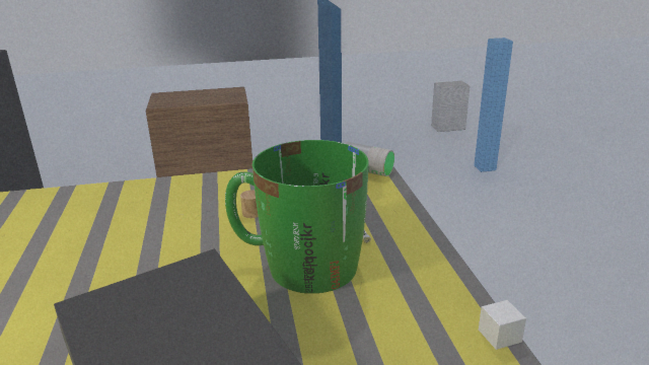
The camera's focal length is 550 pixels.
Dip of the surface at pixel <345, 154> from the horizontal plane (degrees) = 90 degrees
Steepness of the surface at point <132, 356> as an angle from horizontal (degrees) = 9 degrees
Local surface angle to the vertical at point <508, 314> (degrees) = 90 degrees
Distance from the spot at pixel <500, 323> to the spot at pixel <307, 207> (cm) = 16.3 cm
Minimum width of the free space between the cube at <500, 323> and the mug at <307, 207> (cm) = 11.1 cm
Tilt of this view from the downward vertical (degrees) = 64 degrees
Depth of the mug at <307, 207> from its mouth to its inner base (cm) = 10.3 cm
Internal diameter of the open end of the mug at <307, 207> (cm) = 9.3 cm
